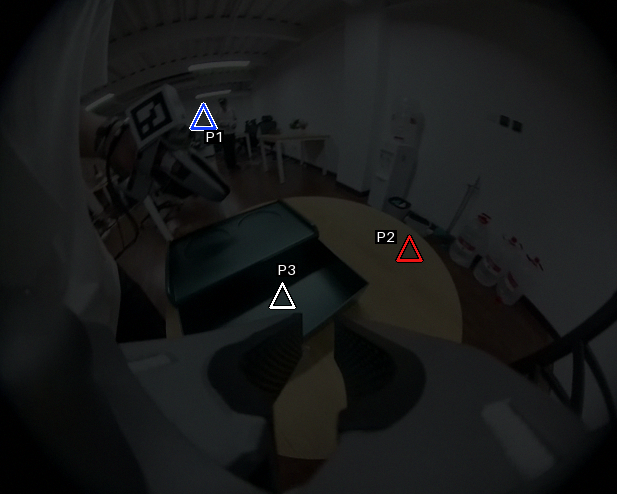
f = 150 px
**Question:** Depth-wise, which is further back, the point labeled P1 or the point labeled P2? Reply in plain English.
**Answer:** The point labeled P1 sits farther back.

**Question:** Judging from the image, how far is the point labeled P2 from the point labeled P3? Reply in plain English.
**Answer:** Roughly 311 mm.

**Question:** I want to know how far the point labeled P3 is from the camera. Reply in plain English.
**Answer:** Somewhere near 258 mm.

